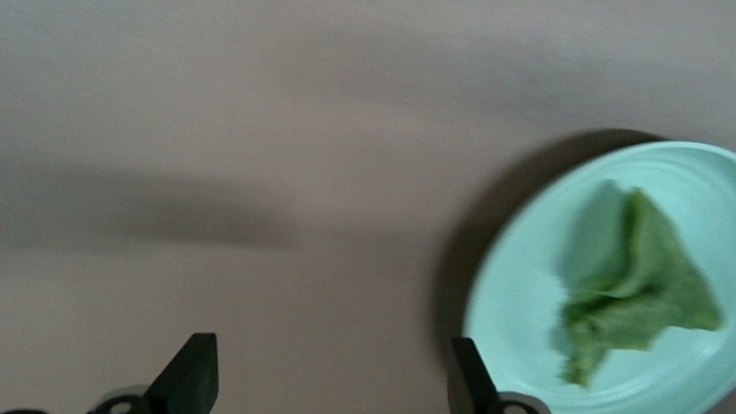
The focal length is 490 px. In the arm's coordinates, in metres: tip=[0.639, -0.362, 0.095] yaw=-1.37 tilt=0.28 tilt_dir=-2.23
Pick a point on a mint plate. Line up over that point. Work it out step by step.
Mint plate: pixel (713, 217)
Going straight down, the gripper lands at: (310, 254)
Offset right in the image ≈ 0.222 m
Offset up in the image ≈ 0.006 m
Image right, in the arm's axes = (cos(yaw), sin(yaw)) = (cos(-1.37), sin(-1.37)) = (0.199, -0.980)
Image up, in the arm's axes = (-sin(yaw), cos(yaw)) = (0.980, 0.199)
Move = offset right × image right + offset up × image up = 0.222 × (0.199, -0.980) + 0.006 × (0.980, 0.199) = (0.050, -0.216) m
New position = tip + move = (0.639, -0.362) + (0.050, -0.216) = (0.689, -0.578) m
Length of the move = √(0.050² + (-0.216)²) = 0.222 m
Lined up already (within 0.02 m)? 0.222 ≥ 0.02, so no
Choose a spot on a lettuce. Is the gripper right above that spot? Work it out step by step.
Lettuce: pixel (638, 284)
Going straight down, the gripper lands at: (310, 254)
Offset right in the image ≈ 0.174 m
Offset up in the image ≈ -0.026 m
Image right, in the arm's axes = (cos(yaw), sin(yaw)) = (cos(-1.37), sin(-1.37)) = (0.199, -0.980)
Image up, in the arm's axes = (-sin(yaw), cos(yaw)) = (0.980, 0.199)
Move = offset right × image right + offset up × image up = 0.174 × (0.199, -0.980) + (-0.026) × (0.980, 0.199) = (0.009, -0.176) m
New position = tip + move = (0.639, -0.362) + (0.009, -0.176) = (0.648, -0.538) m
Length of the move = √(0.009² + (-0.176)²) = 0.176 m
Lined up (within 0.02 m)? 0.176 ≥ 0.02, so no
